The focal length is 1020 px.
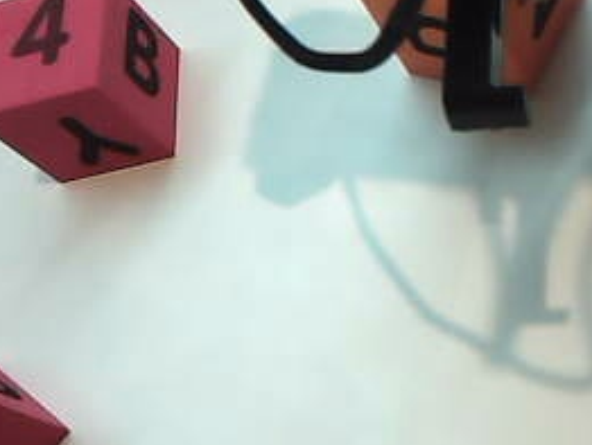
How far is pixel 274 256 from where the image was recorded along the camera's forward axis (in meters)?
0.366

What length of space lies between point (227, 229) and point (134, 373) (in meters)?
0.060

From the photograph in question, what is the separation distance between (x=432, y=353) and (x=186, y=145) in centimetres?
13.7

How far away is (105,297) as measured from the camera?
0.390m

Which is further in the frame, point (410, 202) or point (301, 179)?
point (301, 179)

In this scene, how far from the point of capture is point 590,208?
12.65 inches

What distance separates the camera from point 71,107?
37.7 centimetres

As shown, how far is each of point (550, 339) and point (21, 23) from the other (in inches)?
8.76

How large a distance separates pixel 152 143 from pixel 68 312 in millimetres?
69

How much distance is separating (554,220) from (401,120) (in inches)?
2.84

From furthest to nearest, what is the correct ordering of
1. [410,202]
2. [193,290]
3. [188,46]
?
[188,46] > [193,290] > [410,202]

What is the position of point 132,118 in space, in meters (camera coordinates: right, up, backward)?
(-0.057, 0.037, -0.384)

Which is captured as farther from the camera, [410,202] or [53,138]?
[53,138]

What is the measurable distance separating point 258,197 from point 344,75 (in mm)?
56

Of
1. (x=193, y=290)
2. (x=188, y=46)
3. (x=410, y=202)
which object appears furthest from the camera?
(x=188, y=46)

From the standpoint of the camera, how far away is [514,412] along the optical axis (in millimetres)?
304

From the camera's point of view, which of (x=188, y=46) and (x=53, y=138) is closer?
(x=53, y=138)

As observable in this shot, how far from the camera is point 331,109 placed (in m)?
0.384

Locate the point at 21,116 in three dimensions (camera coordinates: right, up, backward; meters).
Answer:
(-0.094, 0.037, -0.382)

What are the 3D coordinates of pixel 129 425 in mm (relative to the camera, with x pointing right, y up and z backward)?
(-55, -69, -362)

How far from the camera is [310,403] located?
33.5cm

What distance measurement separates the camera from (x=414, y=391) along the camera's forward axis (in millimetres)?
321

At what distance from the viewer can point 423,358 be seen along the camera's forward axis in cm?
32.4
